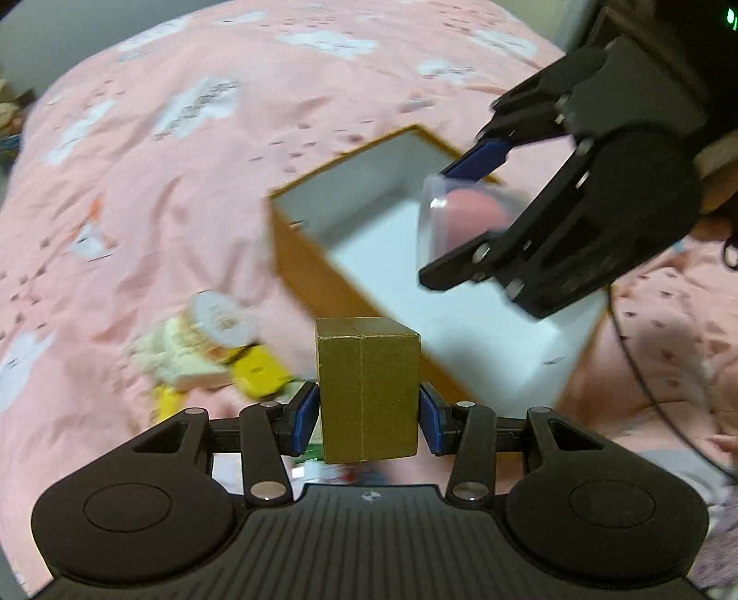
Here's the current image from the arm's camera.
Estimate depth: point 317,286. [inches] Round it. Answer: ~12 in
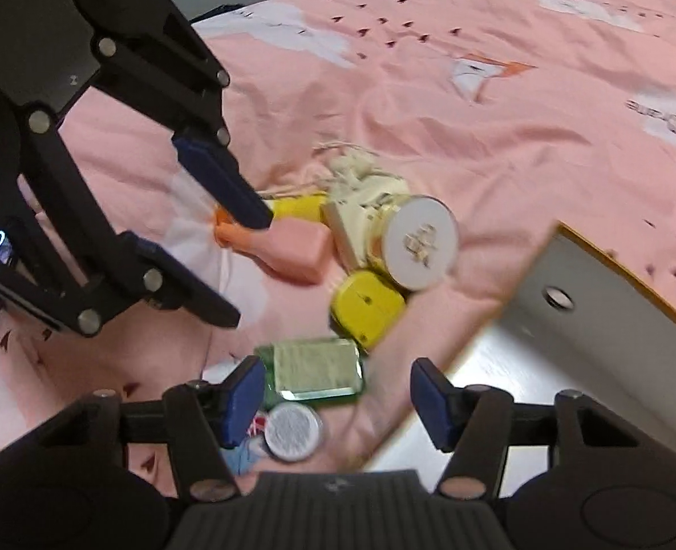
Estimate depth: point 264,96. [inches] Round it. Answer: ~14 in
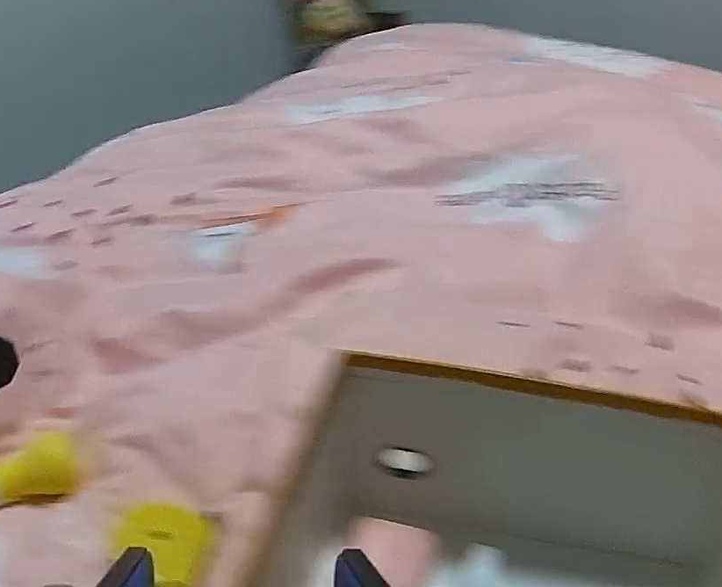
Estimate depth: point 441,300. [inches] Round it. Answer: ~18 in
